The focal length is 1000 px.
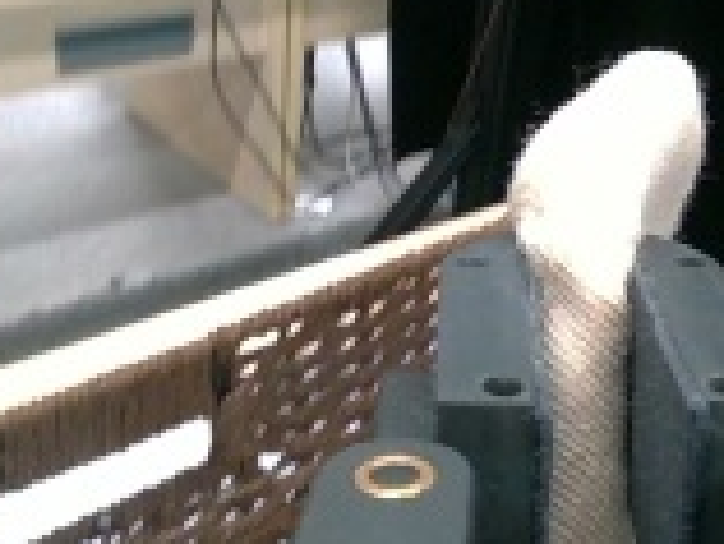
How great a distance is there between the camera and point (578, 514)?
0.340 feet

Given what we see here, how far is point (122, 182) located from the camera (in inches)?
76.85

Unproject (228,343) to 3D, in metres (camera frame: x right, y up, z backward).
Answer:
(-0.041, -0.022, -0.322)

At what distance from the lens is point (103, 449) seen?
30.7 centimetres

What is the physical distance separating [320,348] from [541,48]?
51.12 inches

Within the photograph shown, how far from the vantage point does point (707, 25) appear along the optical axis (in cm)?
136.3

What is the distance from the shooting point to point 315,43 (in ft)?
5.807

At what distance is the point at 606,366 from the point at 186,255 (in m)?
1.665

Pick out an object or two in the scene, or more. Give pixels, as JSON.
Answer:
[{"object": "sock", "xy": [597, 172]}]

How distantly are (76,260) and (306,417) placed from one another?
1428 mm

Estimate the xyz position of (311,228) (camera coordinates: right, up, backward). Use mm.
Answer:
(-85, 79, -1822)

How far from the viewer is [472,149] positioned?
155.4cm

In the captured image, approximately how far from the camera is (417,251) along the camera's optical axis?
0.364 m

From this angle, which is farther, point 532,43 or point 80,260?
point 80,260

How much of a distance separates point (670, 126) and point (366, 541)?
3.96 inches

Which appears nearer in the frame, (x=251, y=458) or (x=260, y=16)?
(x=251, y=458)

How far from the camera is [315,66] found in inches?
71.32

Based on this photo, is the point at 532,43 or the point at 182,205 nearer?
the point at 532,43
